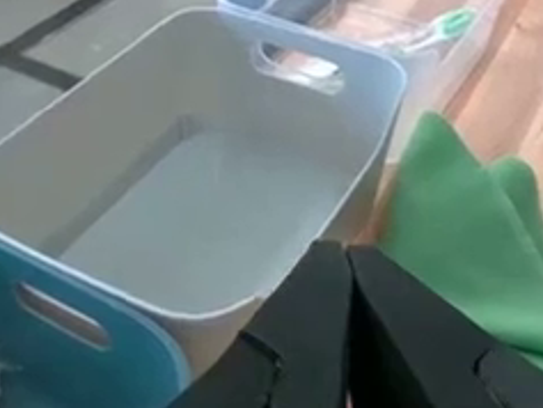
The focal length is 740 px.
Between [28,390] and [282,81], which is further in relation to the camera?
[282,81]

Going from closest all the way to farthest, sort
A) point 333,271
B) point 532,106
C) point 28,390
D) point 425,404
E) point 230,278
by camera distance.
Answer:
point 425,404 < point 333,271 < point 28,390 < point 230,278 < point 532,106

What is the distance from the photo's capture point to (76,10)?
2.37 meters

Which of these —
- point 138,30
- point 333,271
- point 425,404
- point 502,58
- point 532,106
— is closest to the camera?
point 425,404

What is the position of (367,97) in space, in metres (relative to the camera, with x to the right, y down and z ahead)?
(0.051, -0.057, 0.390)

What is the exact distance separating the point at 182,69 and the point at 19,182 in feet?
0.42

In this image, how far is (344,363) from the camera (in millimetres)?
76

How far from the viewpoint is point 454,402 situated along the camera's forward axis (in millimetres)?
64

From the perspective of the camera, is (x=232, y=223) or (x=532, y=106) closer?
(x=232, y=223)

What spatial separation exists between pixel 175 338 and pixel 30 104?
72.86 inches

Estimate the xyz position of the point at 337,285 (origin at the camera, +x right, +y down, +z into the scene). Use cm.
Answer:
(0.8, 1.0, 9.0)

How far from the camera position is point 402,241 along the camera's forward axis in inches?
14.62

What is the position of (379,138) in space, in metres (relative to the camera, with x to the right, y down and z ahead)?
(0.058, -0.035, 0.396)

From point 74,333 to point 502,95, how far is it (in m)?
0.34

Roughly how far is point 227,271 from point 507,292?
0.14m

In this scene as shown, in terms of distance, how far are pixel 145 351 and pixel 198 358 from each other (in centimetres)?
1.8

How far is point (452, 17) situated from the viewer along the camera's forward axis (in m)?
0.54

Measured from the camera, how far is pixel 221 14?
0.41 metres

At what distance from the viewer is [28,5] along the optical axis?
94.12 inches

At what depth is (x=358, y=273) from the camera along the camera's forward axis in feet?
0.31

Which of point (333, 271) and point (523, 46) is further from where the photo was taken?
point (523, 46)

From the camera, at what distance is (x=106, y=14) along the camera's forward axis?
2362 mm

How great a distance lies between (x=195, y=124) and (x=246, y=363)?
1.258 ft
